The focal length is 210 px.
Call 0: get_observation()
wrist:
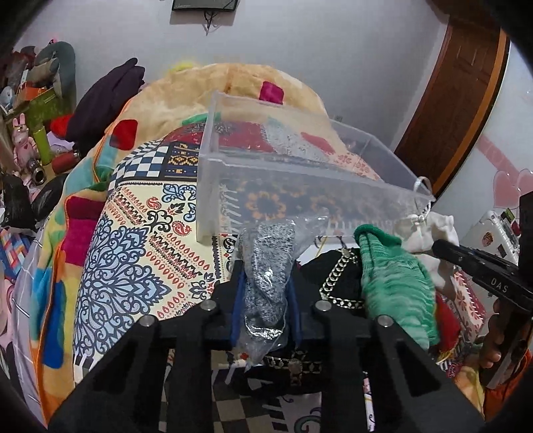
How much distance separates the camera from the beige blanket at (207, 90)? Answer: 51.6 centimetres
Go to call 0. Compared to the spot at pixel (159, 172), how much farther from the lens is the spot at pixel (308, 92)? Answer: 47.6 centimetres
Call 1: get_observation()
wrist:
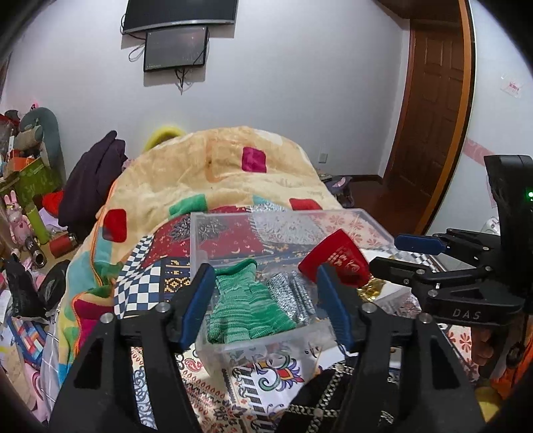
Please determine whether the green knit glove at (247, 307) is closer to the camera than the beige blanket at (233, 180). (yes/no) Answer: Yes
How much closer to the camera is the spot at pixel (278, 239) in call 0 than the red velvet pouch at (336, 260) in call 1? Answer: 8.0 centimetres
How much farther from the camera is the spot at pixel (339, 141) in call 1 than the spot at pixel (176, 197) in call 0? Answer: 153.2 centimetres
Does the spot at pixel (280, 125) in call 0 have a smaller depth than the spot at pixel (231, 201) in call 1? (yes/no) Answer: Yes
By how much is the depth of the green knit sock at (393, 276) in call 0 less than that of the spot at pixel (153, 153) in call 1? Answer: 49.0 centimetres
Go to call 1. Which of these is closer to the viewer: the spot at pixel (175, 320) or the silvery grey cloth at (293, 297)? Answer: The spot at pixel (175, 320)
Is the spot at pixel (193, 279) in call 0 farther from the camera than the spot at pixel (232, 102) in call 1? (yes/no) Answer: No
